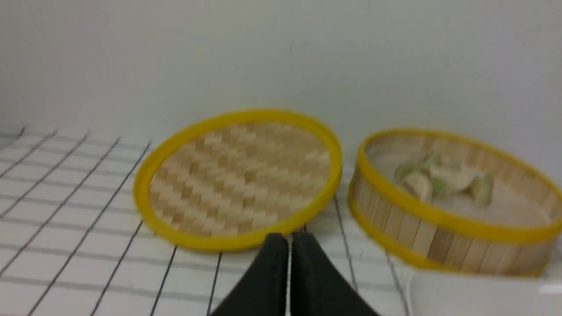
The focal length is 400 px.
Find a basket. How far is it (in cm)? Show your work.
Position in the image: (237, 180)
Edges: (139, 211), (340, 149)
Size in pixels = sqrt((340 - 139)^2 + (211 - 149)^2) = 210 px
Actual size: about 25.3 cm
Distance from the camera = focal length * actual size / size in pixels = 400 * 25.3 / 210 = 48.2 cm
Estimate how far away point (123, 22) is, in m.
0.547
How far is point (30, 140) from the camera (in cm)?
57.7
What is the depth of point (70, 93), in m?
0.595
